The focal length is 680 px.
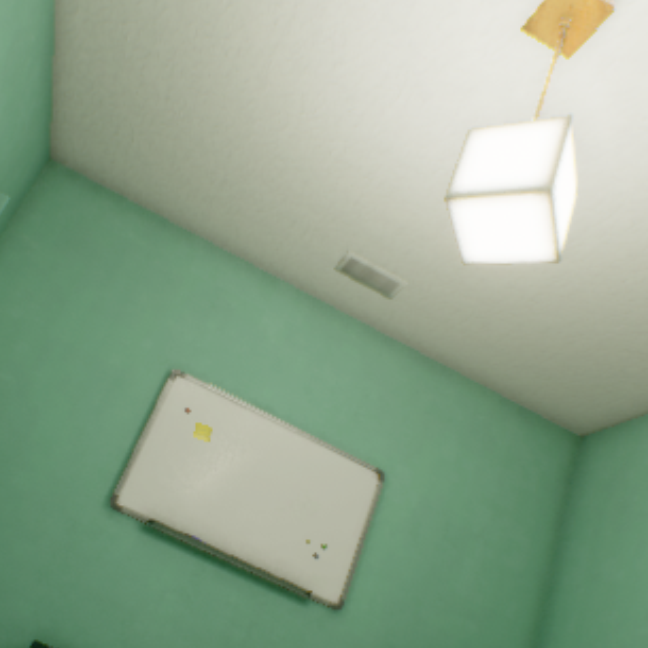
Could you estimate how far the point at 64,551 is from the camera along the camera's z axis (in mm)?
2261

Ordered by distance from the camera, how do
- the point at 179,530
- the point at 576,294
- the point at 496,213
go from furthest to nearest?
the point at 576,294 > the point at 179,530 > the point at 496,213

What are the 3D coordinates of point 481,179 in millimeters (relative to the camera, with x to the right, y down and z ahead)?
(300, -272, 1487)

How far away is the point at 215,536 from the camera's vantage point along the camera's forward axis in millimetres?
2487

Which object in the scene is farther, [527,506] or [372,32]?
[527,506]

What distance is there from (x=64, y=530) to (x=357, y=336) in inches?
60.3

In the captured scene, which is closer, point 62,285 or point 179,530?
point 179,530

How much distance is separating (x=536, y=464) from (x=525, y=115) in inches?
67.0

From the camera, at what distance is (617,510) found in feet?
9.51

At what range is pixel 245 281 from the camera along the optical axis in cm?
303

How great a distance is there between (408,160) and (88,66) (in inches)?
45.1

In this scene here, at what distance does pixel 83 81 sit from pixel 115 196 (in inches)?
21.6

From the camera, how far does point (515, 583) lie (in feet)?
9.62

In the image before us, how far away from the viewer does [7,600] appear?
2.12 metres

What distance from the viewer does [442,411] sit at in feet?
10.3

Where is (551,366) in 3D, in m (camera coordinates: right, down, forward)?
(0.93, 0.21, 3.02)

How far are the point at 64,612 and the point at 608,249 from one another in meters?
2.21

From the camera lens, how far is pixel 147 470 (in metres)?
2.49

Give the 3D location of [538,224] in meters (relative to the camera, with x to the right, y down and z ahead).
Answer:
(0.41, -0.18, 1.47)

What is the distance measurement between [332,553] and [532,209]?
66.4 inches

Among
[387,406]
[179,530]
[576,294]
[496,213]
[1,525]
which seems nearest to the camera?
[496,213]

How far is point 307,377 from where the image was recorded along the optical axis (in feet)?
9.69

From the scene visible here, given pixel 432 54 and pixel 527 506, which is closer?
pixel 432 54
